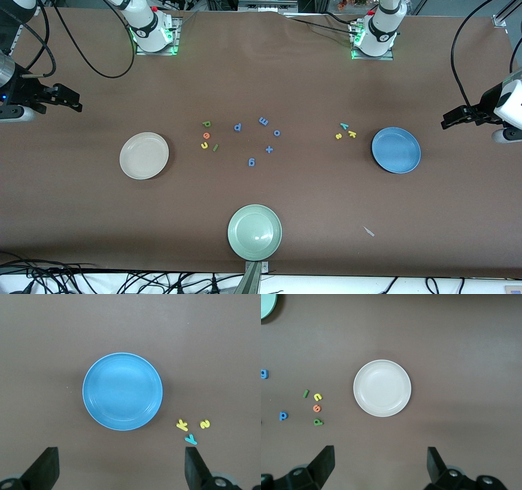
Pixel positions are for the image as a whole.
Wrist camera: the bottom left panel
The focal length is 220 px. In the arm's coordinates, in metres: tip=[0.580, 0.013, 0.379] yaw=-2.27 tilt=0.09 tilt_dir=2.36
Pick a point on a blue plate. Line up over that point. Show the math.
Blue plate: at (123, 392)
Going straight down, the gripper lands at: (133, 368)
Gap right in the picture ≈ -0.027 m
Gap up in the picture ≈ -0.059 m
Picture right, in the arm's axes = (cos(yaw), sin(yaw)) = (cos(-2.27), sin(-2.27)) = (-0.644, -0.765)
Picture up, in the arm's axes = (-sin(yaw), cos(yaw)) = (0.765, -0.644)
Move = gap right * picture right + gap up * picture up = -0.027 * (-0.644, -0.765) + (-0.059) * (0.765, -0.644) = (-0.028, 0.059) m
Target = tip + move = (0.580, 0.013) + (-0.028, 0.059) = (0.552, 0.072) m
Distance to move = sqrt((-0.028)^2 + 0.059^2) = 0.065 m
Lined up before the move (within 0.02 m)? 0.065 >= 0.02, so no
